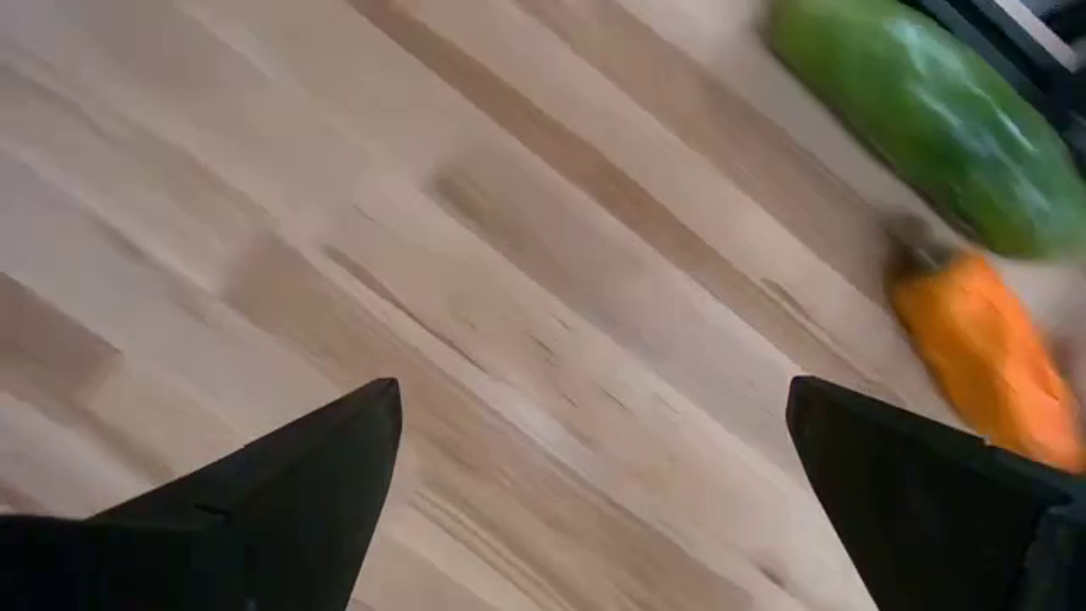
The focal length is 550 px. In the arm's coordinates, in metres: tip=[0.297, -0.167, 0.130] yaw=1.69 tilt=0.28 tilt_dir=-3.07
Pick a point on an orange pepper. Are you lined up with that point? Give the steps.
Orange pepper: at (995, 355)
Spot straight below the gripper: (573, 322)
Offset right in the picture ≈ 0.173 m
Offset up in the picture ≈ -0.011 m
Picture right, in the arm's axes = (cos(yaw), sin(yaw)) = (cos(1.69), sin(1.69)) = (-0.119, 0.993)
Picture up, in the arm's axes = (-sin(yaw), cos(yaw)) = (-0.993, -0.119)
Move = offset right × picture right + offset up × picture up = 0.173 × (-0.119, 0.993) + (-0.011) × (-0.993, -0.119) = (-0.010, 0.173) m
New position = tip + move = (0.297, -0.167) + (-0.010, 0.173) = (0.287, 0.006) m
Distance to move = √((-0.010)² + 0.173²) = 0.173 m
Lined up (within 0.02 m)? 0.173 ≥ 0.02, so no
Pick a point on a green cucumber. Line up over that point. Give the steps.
Green cucumber: at (925, 111)
Spot straight below the gripper: (573, 322)
Offset right in the picture ≈ 0.132 m
Offset up in the picture ≈ 0.085 m
Picture right, in the arm's axes = (cos(yaw), sin(yaw)) = (cos(1.69), sin(1.69)) = (-0.119, 0.993)
Picture up, in the arm's axes = (-sin(yaw), cos(yaw)) = (-0.993, -0.119)
Move = offset right × picture right + offset up × picture up = 0.132 × (-0.119, 0.993) + 0.085 × (-0.993, -0.119) = (-0.100, 0.121) m
New position = tip + move = (0.297, -0.167) + (-0.100, 0.121) = (0.197, -0.046) m
Distance to move = √((-0.100)² + 0.121²) = 0.157 m
Already lined up (within 0.02 m)? 0.157 ≥ 0.02, so no
